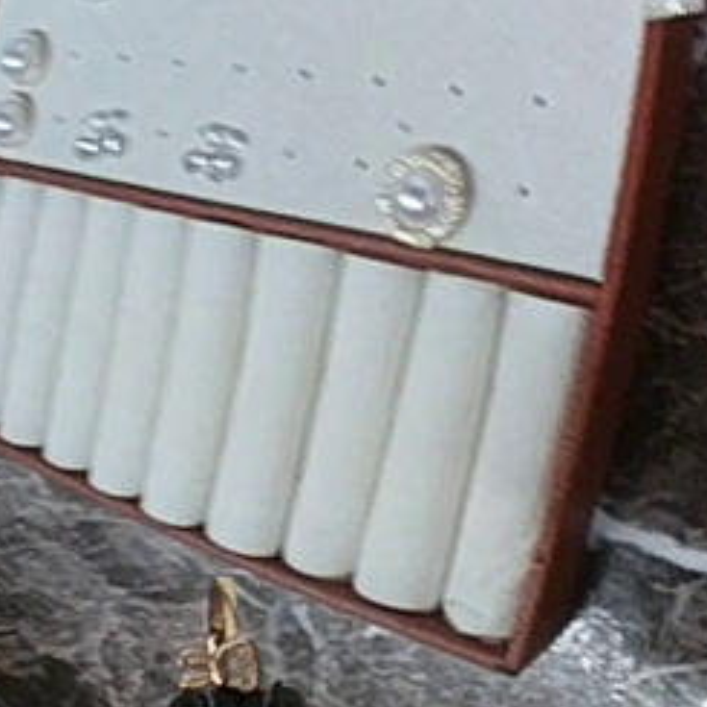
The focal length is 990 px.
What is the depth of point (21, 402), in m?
0.206
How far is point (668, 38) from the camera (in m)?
0.138
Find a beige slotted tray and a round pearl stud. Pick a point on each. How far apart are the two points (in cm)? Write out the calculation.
Beige slotted tray: pixel (624, 341), depth ≈ 14.5 cm
Round pearl stud: pixel (425, 194), depth ≈ 15.3 cm
Gap across the image ≈ 3.8 cm
Depth gap = 15.3 - 14.5 = 0.8 cm
Straight-line distance = sqrt(gap across the image^2 + depth gap^2) = sqrt(3.8^2 + 0.8^2) = 3.9 cm
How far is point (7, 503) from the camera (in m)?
0.237
